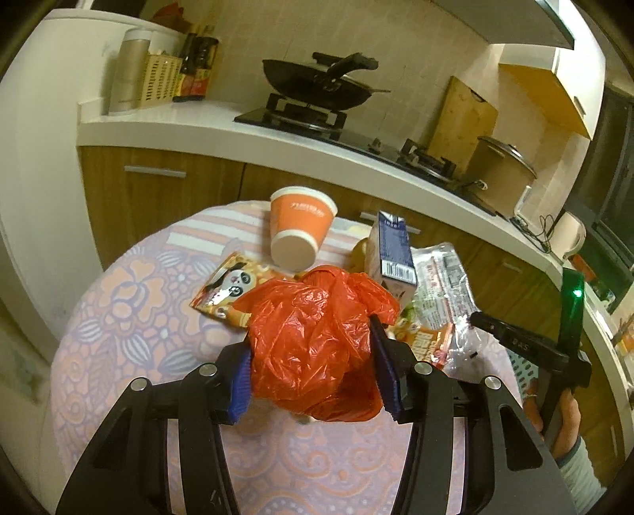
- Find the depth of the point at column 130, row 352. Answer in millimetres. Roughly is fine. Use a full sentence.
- The point at column 130, row 352 has a depth from the camera of 148 mm.
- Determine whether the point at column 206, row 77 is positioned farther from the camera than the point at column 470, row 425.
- yes
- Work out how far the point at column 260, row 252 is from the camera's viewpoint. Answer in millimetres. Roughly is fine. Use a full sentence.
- In camera coordinates, the point at column 260, row 252 has a depth of 291 mm.
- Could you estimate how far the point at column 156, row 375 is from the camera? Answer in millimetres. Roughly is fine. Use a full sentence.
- The z-distance from the camera to the point at column 156, row 375 is 147 mm.
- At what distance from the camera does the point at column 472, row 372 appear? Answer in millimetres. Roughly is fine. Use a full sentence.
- From the lens, the point at column 472, row 372 is about 248 mm away.
